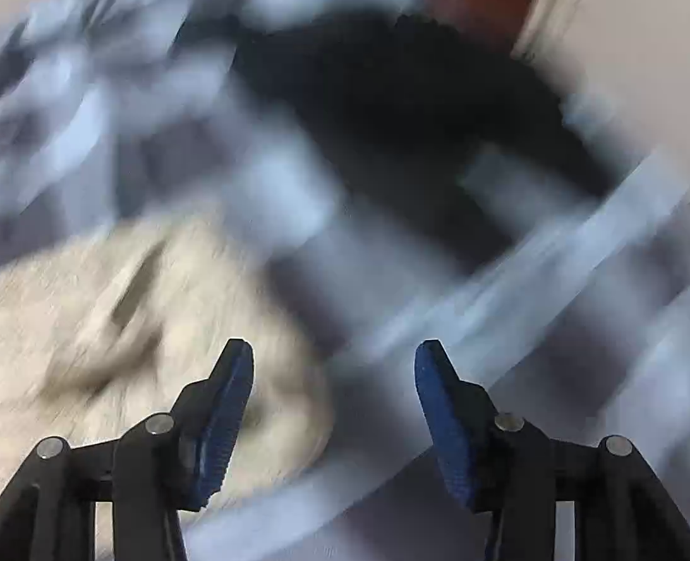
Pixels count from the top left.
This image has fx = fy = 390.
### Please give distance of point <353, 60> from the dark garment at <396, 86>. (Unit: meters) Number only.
0.042

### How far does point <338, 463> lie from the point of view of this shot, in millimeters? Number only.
183

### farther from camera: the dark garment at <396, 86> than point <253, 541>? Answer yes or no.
yes

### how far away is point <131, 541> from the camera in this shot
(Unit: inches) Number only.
1.8

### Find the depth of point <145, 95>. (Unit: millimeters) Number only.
268

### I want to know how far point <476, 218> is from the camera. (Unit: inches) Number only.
9.5

